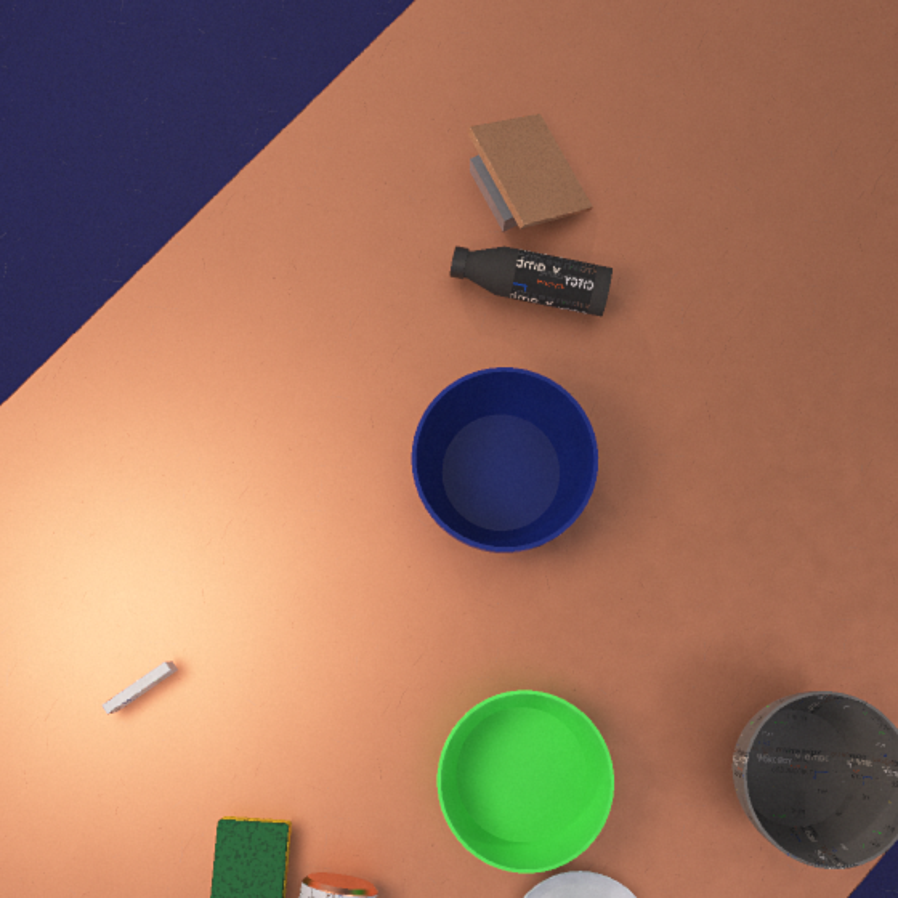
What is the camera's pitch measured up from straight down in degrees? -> 10 degrees
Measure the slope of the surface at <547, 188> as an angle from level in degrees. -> 31 degrees
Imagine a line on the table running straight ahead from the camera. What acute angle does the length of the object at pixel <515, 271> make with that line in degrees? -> 78 degrees
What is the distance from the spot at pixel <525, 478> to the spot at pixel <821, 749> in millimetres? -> 364 millimeters
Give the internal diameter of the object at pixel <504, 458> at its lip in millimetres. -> 156 millimeters
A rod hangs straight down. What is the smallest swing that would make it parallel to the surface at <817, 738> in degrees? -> 90 degrees
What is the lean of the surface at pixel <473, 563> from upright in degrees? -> 90 degrees
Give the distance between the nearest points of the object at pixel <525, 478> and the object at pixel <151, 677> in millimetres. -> 270 millimeters
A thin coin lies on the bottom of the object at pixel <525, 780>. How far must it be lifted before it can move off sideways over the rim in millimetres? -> 56 millimeters
